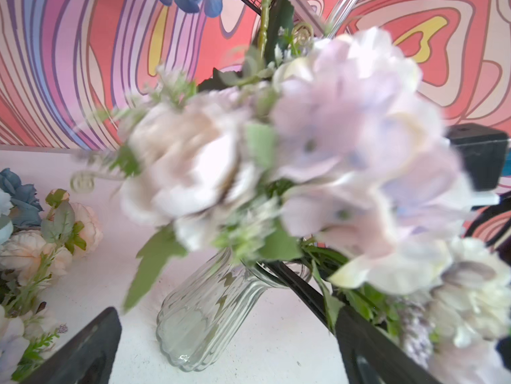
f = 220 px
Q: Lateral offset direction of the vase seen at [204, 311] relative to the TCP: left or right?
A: left
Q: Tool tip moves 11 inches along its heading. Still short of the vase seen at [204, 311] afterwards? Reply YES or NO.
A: NO.
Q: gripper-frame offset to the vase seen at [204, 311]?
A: 1.0 inches to the left / 5.5 inches down / 4.4 inches forward.
